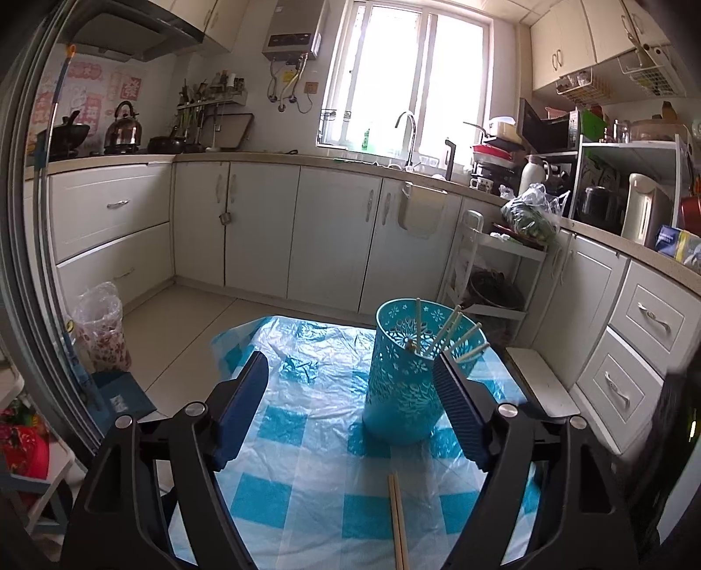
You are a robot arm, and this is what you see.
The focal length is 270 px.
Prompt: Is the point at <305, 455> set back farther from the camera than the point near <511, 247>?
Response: No

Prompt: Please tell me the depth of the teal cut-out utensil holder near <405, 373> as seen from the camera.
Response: 24.7 cm

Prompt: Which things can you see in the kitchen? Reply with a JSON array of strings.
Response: ["container with cut-out pattern", "chopsticks", "checked tablecloth", "cabinets", "window", "faucet", "kettle", "range hood", "water heater", "plastic bags", "shelf cart"]

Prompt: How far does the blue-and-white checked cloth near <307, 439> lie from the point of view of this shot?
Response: 29.1 cm

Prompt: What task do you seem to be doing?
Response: I seem to be putting chopsticks into a container on the table, or taking them out.

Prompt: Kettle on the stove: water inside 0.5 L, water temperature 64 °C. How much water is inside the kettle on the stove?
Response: 0.5 L

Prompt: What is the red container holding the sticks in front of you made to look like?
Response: It's teal, not red, with a cut-out flower pattern.

